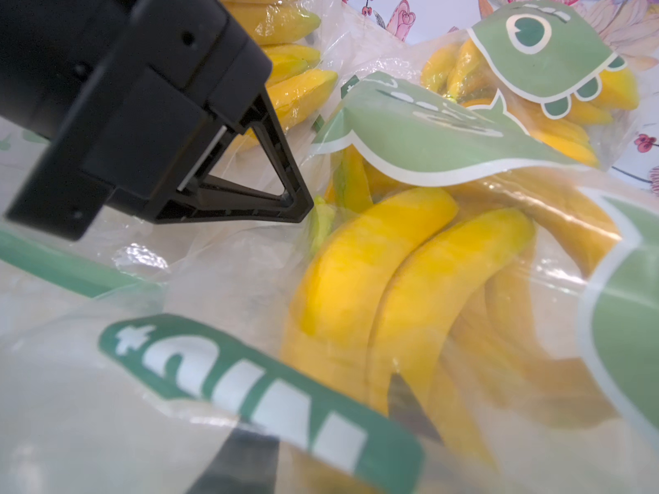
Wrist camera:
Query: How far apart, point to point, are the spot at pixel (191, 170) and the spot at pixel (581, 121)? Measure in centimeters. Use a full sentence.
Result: As the crow flies, the spot at pixel (191, 170) to the spot at pixel (581, 121) is 35.7 centimetres.
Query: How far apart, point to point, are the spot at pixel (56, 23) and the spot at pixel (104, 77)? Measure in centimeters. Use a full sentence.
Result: As the crow flies, the spot at pixel (56, 23) to the spot at pixel (104, 77) is 1.2 centimetres.
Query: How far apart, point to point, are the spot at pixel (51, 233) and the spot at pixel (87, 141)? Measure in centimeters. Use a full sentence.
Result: As the crow flies, the spot at pixel (51, 233) to the spot at pixel (87, 141) is 3.0 centimetres.
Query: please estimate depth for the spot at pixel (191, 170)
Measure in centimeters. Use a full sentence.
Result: The camera sees the spot at pixel (191, 170) at a depth of 10.0 centimetres.
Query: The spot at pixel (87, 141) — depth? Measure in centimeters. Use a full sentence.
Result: The distance between the lens and the spot at pixel (87, 141) is 7.4 centimetres.
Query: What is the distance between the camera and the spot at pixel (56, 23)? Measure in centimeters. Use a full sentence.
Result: The camera sees the spot at pixel (56, 23) at a depth of 6.3 centimetres.
